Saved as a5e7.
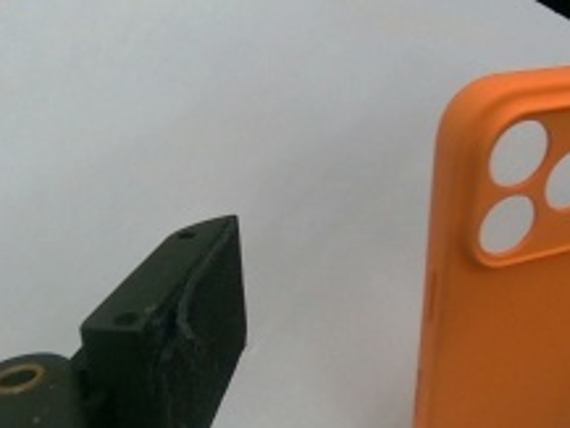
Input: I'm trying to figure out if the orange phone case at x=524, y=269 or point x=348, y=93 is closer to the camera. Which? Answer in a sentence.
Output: Weighing the orange phone case at x=524, y=269 against point x=348, y=93 for camera distance, the nearer is the orange phone case at x=524, y=269.
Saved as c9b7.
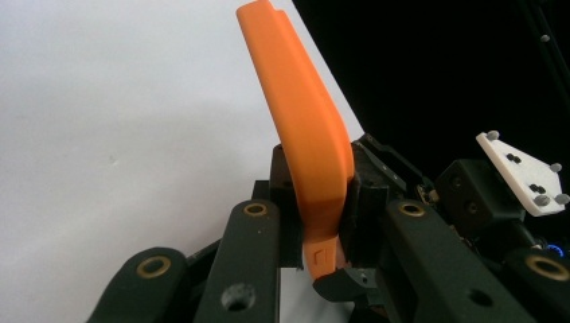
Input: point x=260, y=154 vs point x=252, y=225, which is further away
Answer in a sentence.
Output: Between point x=260, y=154 and point x=252, y=225, the object deeper in the scene is point x=260, y=154.
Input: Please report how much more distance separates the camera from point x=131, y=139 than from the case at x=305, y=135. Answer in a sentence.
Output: The distance from the camera to point x=131, y=139 exceeds that to the case at x=305, y=135 by 12.5 centimetres.
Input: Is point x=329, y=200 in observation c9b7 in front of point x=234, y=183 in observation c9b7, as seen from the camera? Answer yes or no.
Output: Yes
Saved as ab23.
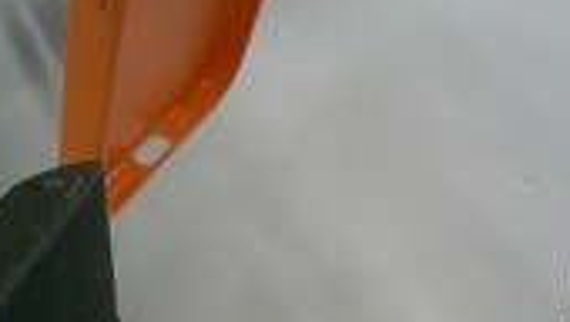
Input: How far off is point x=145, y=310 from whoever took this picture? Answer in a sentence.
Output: From where the picture was taken, point x=145, y=310 is about 25.8 centimetres away.
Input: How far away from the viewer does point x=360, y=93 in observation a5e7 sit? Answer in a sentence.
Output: The distance between the lens and point x=360, y=93 in observation a5e7 is 36.3 centimetres.
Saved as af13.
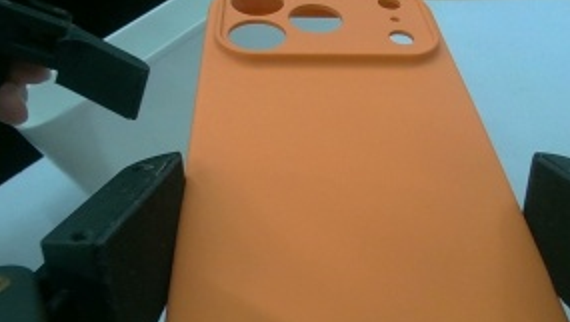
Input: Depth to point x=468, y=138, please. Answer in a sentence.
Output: Relative to the camera, point x=468, y=138 sits at a depth of 9.7 centimetres.
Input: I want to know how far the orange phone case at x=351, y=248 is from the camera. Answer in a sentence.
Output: The distance between the lens and the orange phone case at x=351, y=248 is 8.0 centimetres.
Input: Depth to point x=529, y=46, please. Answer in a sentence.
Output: Along the camera's viewing axis, point x=529, y=46 is 30.6 centimetres out.
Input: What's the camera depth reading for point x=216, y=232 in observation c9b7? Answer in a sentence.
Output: In camera coordinates, point x=216, y=232 in observation c9b7 has a depth of 22.6 centimetres.
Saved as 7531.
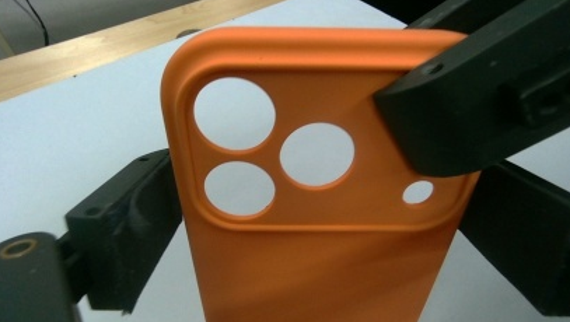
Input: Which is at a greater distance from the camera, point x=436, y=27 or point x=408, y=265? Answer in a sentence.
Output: Of point x=436, y=27 and point x=408, y=265, the camera is farther from point x=408, y=265.
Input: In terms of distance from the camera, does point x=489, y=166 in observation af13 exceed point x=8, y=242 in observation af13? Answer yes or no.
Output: No
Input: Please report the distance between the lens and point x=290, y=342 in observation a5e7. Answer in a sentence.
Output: Point x=290, y=342 in observation a5e7 has a depth from the camera of 25.0 centimetres.
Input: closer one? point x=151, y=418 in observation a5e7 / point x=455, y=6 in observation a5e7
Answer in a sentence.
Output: Looking at point x=151, y=418 in observation a5e7 and point x=455, y=6 in observation a5e7, what sits nearer the lens is point x=151, y=418 in observation a5e7.
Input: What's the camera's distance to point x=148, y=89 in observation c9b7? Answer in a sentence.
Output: Point x=148, y=89 in observation c9b7 sits 22.4 centimetres from the camera.
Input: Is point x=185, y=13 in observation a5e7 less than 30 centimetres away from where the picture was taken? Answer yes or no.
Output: No
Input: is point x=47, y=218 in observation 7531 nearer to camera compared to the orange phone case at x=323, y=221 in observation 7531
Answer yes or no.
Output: No
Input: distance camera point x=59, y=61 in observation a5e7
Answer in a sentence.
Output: The distance from the camera to point x=59, y=61 in observation a5e7 is 34.1 centimetres.
